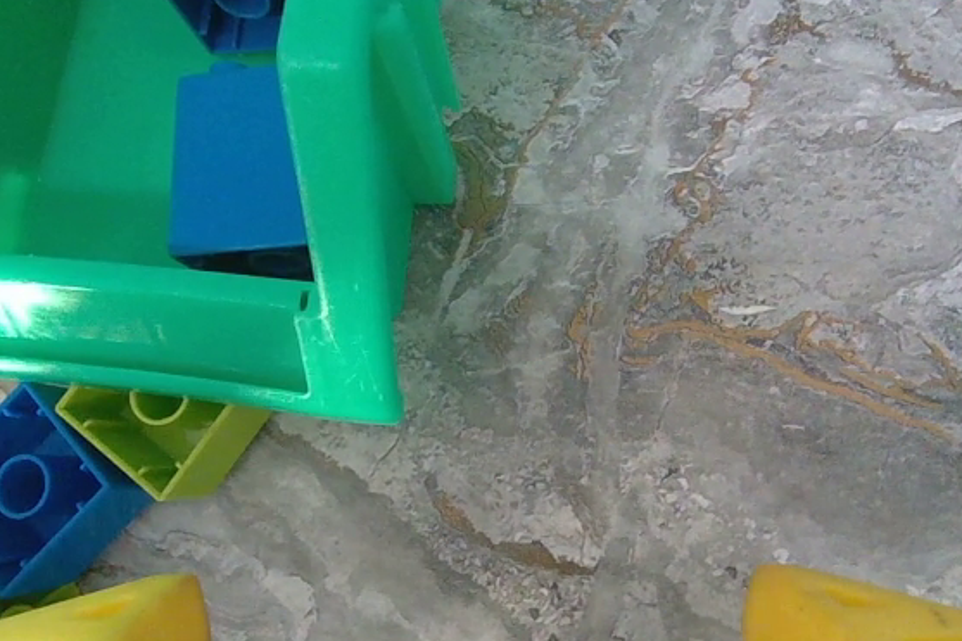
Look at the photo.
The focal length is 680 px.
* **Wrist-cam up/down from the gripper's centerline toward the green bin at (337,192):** up
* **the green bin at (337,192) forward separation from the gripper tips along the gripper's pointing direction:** 23 millimetres
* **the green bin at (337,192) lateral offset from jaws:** left 19 millimetres
